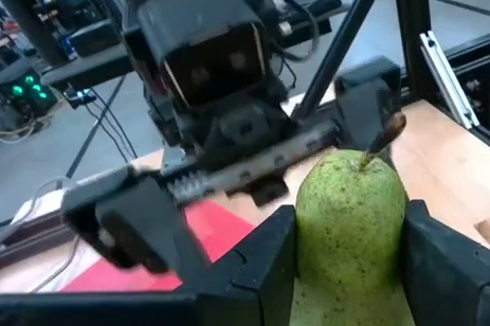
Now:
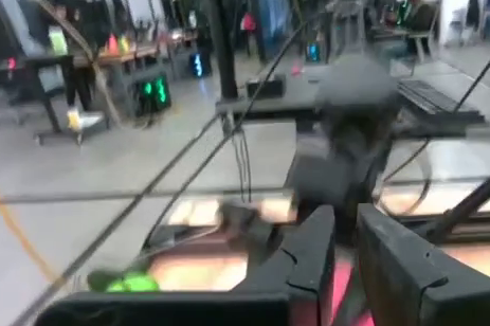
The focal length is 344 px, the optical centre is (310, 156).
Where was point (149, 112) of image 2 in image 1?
[32, 115]
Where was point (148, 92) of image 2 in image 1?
[19, 93]
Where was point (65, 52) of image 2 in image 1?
out of view
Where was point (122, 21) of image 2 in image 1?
out of view
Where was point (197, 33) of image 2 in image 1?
[51, 7]
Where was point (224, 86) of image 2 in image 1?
[46, 51]
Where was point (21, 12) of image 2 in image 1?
out of view
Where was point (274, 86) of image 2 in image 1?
[106, 34]
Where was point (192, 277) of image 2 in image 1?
[34, 277]
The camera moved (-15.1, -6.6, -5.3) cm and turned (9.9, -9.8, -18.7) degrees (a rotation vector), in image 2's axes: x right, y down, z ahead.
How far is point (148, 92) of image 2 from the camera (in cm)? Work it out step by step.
Match in image 1: (19, 93)
Lens distortion: too large to triangulate
Depth ≈ 432.4 cm
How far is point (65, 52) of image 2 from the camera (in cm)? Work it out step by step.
Match in image 1: out of view, so can't triangulate
Depth ≈ 357.6 cm
